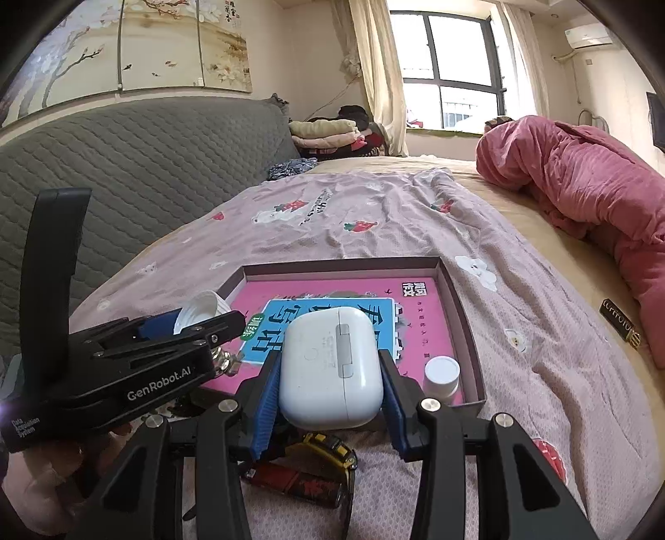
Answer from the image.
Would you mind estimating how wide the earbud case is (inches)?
1.6

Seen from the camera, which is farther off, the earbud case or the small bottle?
small bottle

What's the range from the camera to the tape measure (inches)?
5.9

